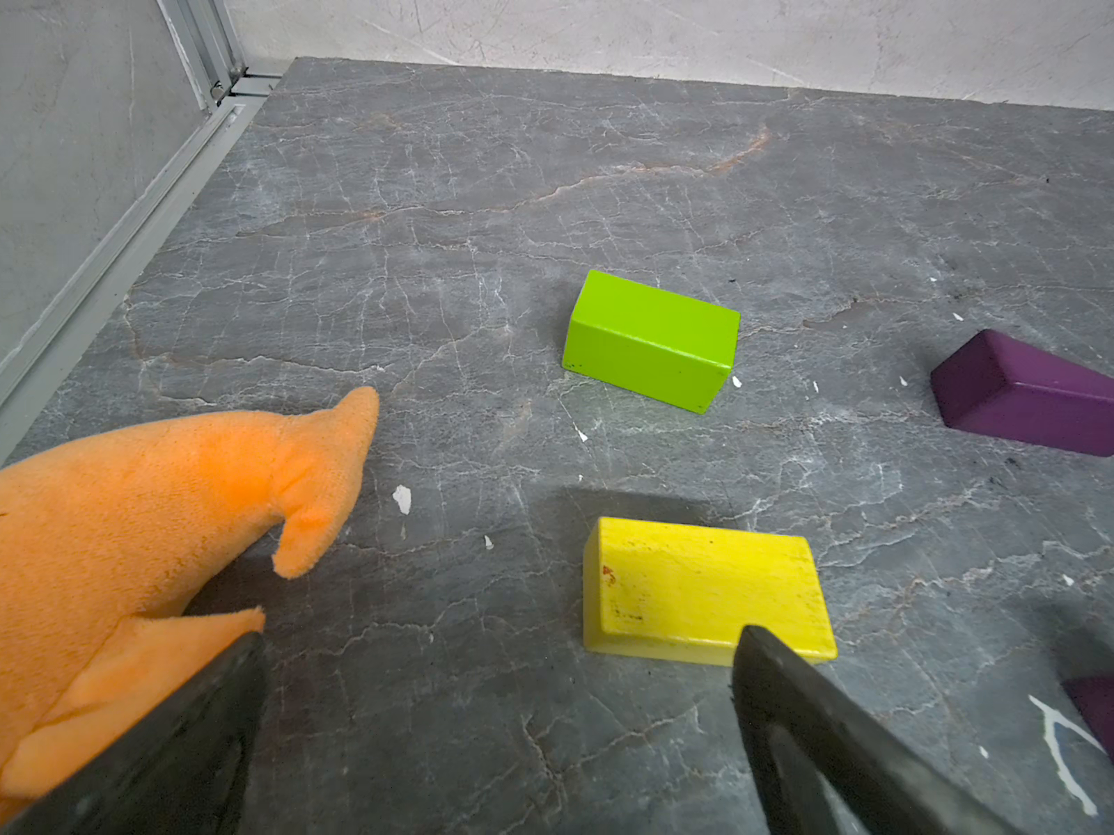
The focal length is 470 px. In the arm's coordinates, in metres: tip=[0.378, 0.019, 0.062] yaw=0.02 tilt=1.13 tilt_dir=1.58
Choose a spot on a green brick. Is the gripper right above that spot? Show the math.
Green brick: pixel (649, 340)
Going straight down, the gripper lands at: (498, 698)
Gap right in the picture ≈ 0.054 m
Gap up in the picture ≈ 0.102 m
Picture right, in the arm's axes = (cos(yaw), sin(yaw)) = (cos(0.02), sin(0.02)) = (1.000, 0.020)
Picture up, in the arm's axes = (-sin(yaw), cos(yaw)) = (-0.020, 1.000)
Move = gap right × picture right + gap up × picture up = 0.054 × (1.000, 0.020) + 0.102 × (-0.020, 1.000) = (0.052, 0.103) m
Target = tip + move = (0.378, 0.019) + (0.052, 0.103) = (0.430, 0.122) m
Length of the move = √(0.052² + 0.103²) = 0.115 m
Lined up (within 0.02 m)? 0.115 ≥ 0.02, so no
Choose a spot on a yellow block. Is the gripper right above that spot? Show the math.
Yellow block: pixel (677, 584)
Going straight down, the gripper lands at: (498, 698)
Gap right in the picture ≈ 0.047 m
Gap up in the picture ≈ 0.022 m
Picture right, in the arm's axes = (cos(yaw), sin(yaw)) = (cos(0.02), sin(0.02)) = (1.000, 0.020)
Picture up, in the arm's axes = (-sin(yaw), cos(yaw)) = (-0.020, 1.000)
Move = gap right × picture right + gap up × picture up = 0.047 × (1.000, 0.020) + 0.022 × (-0.020, 1.000) = (0.047, 0.023) m
Target = tip + move = (0.378, 0.019) + (0.047, 0.023) = (0.425, 0.042) m
Length of the move = √(0.047² + 0.023²) = 0.052 m
Lined up (within 0.02 m)? 0.052 ≥ 0.02, so no
